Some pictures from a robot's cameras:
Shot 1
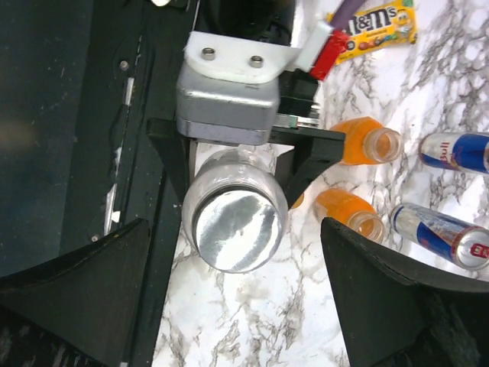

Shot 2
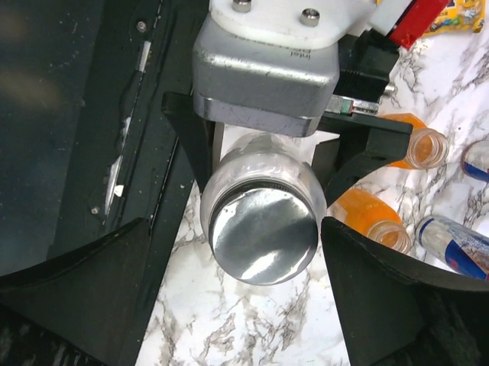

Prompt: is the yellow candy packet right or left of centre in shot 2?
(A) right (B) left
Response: A

